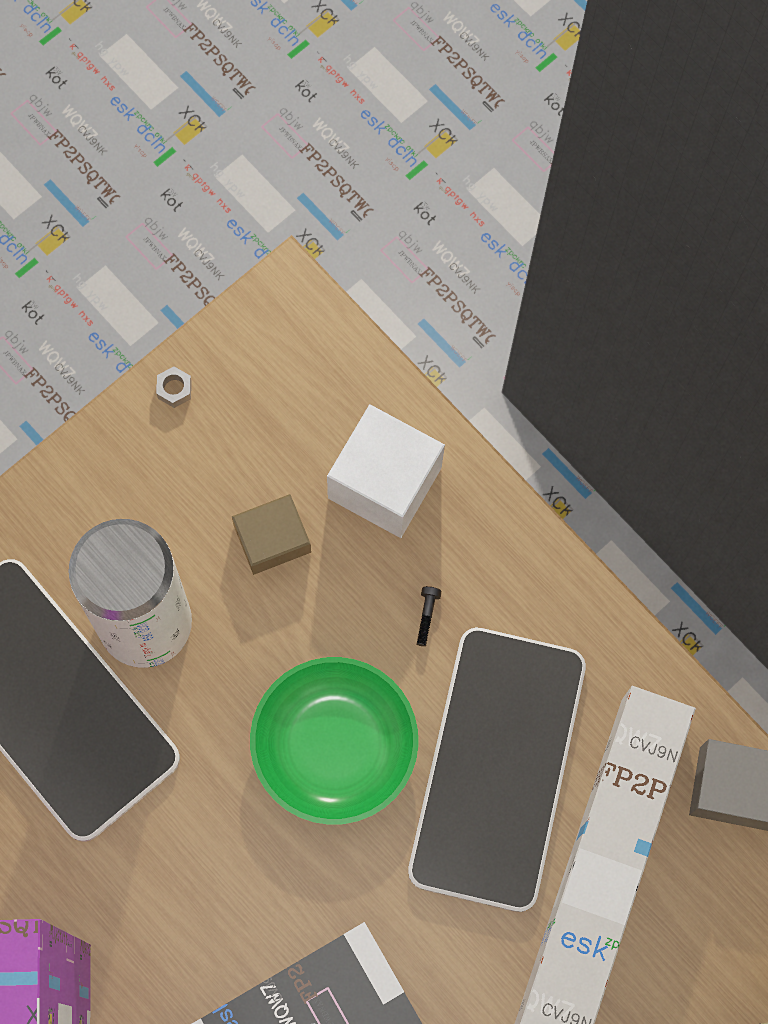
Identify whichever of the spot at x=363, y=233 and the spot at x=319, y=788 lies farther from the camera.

The spot at x=363, y=233

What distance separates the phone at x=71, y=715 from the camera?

Roughly 45.7 inches

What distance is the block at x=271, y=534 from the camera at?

Roughly 46.2 inches

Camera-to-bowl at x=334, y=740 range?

Roughly 45.8 inches

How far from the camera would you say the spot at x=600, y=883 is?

Roughly 43.5 inches

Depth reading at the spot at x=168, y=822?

Roughly 45.5 inches

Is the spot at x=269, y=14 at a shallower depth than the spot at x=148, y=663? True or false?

False

